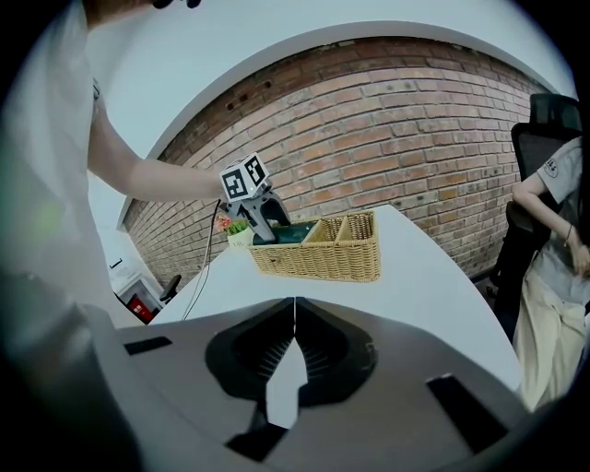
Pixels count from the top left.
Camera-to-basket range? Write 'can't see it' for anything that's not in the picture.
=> Around 24.6 cm.
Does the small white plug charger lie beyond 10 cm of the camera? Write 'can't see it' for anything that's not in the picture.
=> can't see it
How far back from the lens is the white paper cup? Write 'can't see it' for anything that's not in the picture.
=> can't see it
